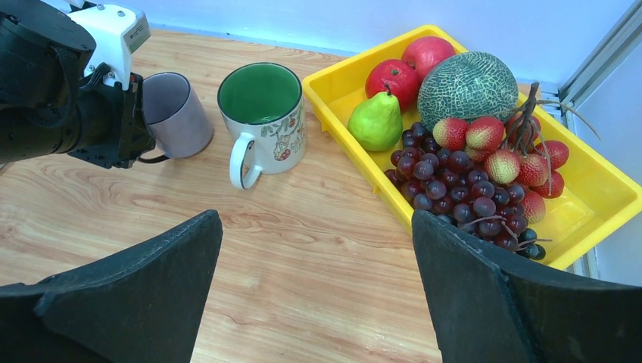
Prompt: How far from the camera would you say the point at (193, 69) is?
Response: Somewhere near 0.567 m.

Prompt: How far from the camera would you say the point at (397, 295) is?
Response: Somewhere near 0.372 m.

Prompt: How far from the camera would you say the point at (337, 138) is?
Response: Somewhere near 0.468 m.

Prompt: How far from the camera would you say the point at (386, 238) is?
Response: Somewhere near 0.406 m.

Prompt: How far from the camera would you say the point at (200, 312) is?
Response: Somewhere near 0.124 m.

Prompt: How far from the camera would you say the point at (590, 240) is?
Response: Somewhere near 0.335 m.

